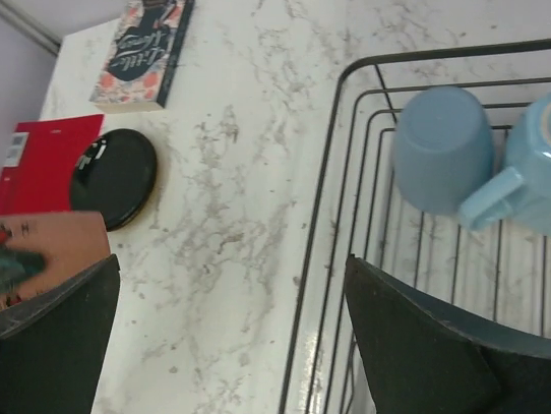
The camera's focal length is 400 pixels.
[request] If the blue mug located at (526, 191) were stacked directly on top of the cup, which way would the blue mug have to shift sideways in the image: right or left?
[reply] left
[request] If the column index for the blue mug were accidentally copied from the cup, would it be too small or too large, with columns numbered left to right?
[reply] too small
